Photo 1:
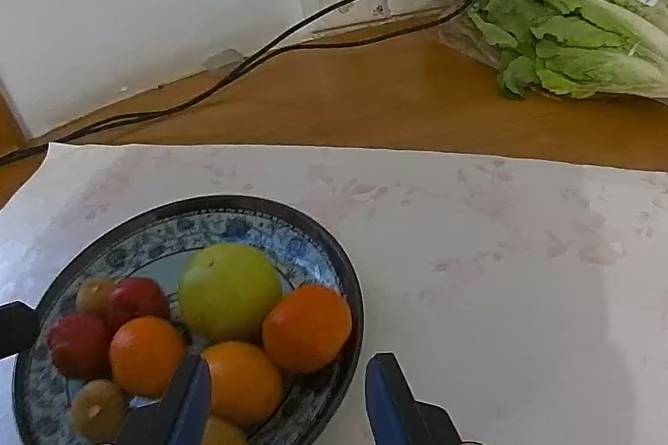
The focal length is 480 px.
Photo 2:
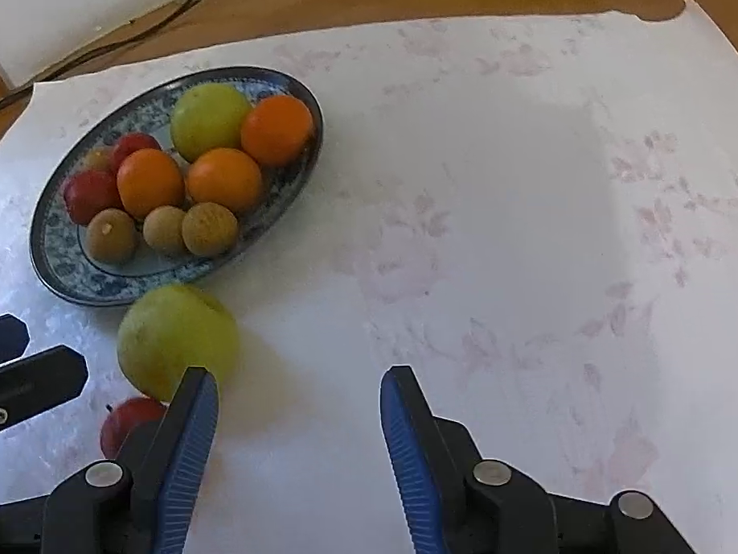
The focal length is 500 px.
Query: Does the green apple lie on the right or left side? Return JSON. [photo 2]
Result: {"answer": "left"}
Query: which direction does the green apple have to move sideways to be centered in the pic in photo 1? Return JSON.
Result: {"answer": "right"}
